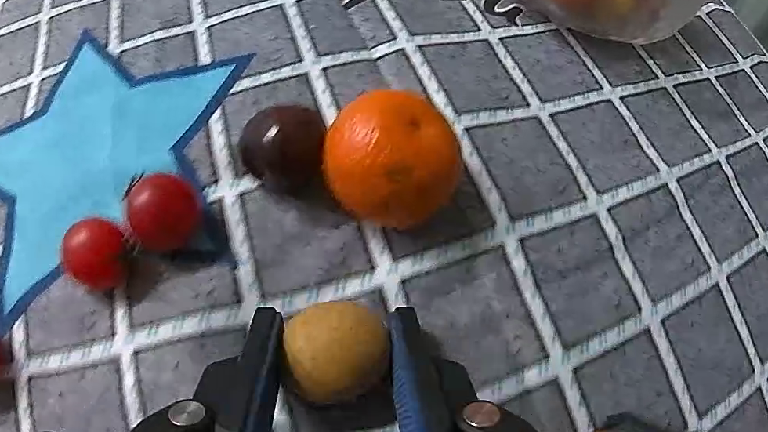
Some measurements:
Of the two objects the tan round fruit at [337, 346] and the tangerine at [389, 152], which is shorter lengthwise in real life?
the tan round fruit
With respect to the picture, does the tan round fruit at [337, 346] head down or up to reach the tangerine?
up
